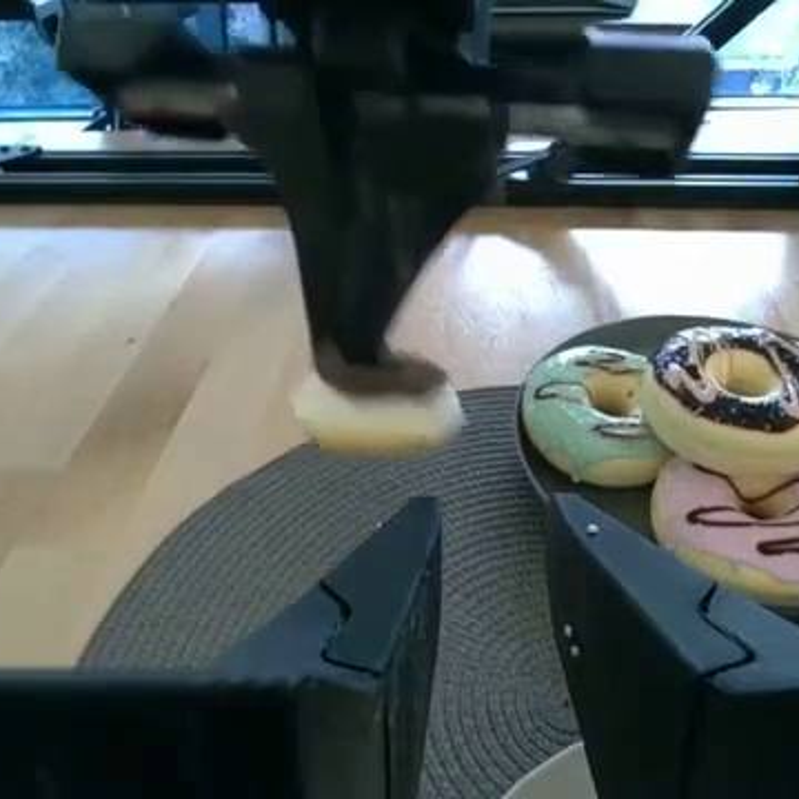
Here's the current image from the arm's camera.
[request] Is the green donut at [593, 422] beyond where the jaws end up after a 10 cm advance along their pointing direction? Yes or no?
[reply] Yes
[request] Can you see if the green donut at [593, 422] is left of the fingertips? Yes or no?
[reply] No
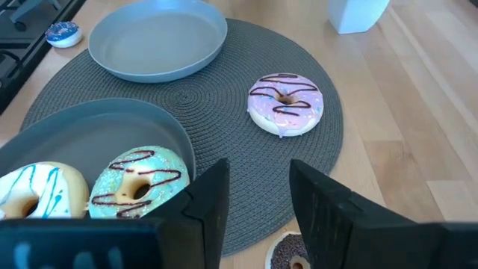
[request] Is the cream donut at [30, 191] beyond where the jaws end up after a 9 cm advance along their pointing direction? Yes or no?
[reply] No
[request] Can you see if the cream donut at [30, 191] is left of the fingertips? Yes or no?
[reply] Yes
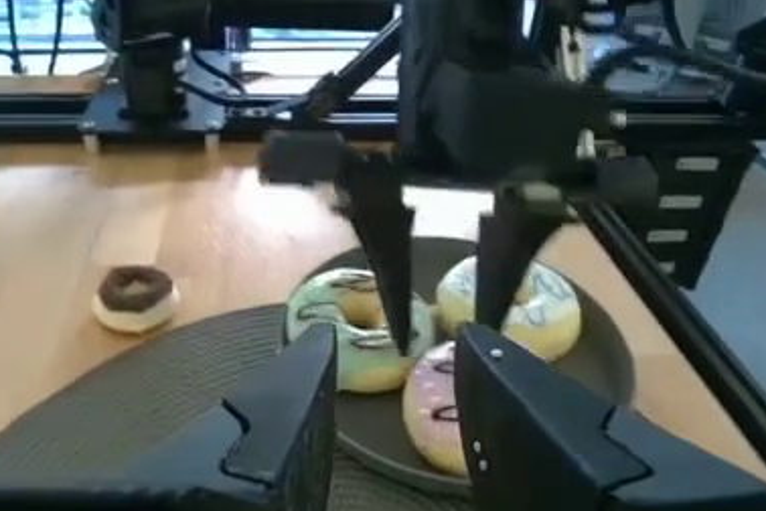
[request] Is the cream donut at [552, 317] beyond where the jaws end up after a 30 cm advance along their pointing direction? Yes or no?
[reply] No
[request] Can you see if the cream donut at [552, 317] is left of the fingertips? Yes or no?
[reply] No
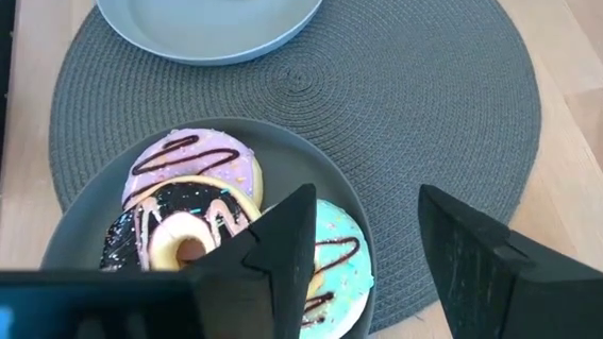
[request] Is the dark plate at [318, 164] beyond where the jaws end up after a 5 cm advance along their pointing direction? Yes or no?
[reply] Yes
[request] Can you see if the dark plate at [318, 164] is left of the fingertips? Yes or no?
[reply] Yes
